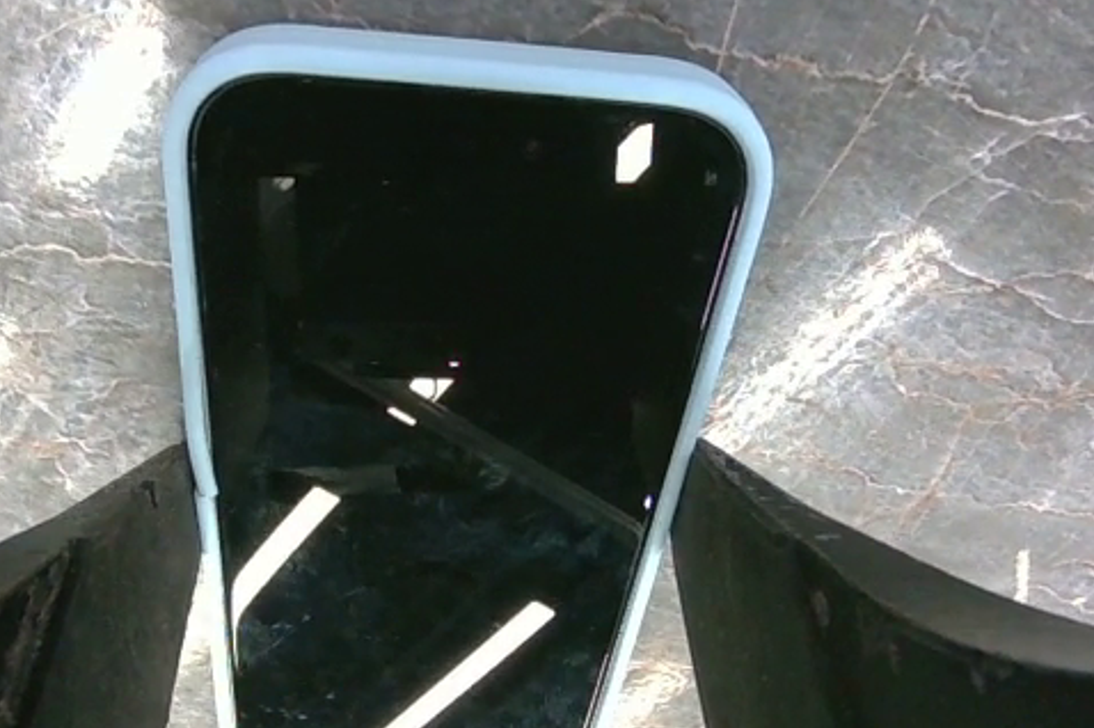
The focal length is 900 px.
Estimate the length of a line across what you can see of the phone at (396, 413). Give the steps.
Physical size ≈ 7.7 cm
Opposite edges: (183, 396), (694, 438)
Apparent size = √((694 - 183)² + (438 - 396)²) = 513 px
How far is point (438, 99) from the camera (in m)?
0.108
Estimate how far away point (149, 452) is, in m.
0.150
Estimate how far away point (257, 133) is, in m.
0.110
